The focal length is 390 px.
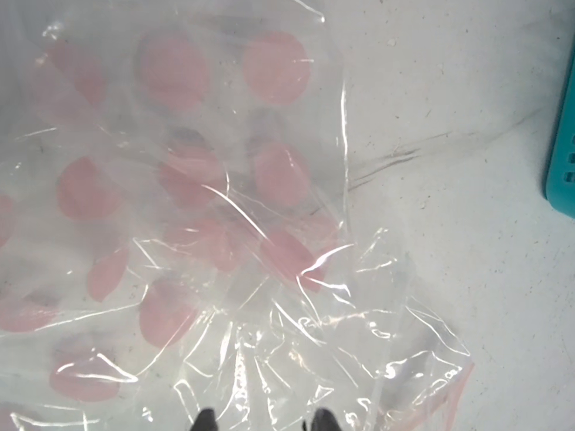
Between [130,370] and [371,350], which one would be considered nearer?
[130,370]

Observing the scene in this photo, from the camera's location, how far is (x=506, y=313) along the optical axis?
0.884 feet

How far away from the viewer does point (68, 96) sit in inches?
5.60

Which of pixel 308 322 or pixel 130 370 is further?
pixel 308 322

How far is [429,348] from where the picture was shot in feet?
0.801

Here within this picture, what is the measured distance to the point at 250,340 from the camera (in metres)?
0.191

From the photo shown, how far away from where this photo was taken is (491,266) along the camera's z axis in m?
0.256

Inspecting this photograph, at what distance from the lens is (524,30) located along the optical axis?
0.234 meters

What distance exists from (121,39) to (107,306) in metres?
0.099

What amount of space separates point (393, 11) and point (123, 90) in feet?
0.435

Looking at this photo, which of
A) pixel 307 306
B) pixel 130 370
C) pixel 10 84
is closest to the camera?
pixel 10 84

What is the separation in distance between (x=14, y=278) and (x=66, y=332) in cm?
2.8

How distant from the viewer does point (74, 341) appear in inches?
6.20

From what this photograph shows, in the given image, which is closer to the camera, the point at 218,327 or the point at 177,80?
the point at 177,80

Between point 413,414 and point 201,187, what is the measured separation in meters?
0.188

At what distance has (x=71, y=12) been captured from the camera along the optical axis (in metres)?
0.138

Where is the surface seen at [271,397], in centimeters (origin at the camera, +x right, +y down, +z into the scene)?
(-0.9, 8.7, 20.3)

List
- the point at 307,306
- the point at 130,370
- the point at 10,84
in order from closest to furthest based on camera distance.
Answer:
the point at 10,84, the point at 130,370, the point at 307,306

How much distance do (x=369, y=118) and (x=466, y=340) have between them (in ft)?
0.498

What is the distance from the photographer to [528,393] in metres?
0.295

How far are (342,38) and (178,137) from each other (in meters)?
0.088

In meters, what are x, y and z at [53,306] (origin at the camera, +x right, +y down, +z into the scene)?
(-0.092, 0.033, 0.152)

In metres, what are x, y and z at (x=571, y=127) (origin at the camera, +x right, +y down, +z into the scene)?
(0.172, -0.051, 0.246)
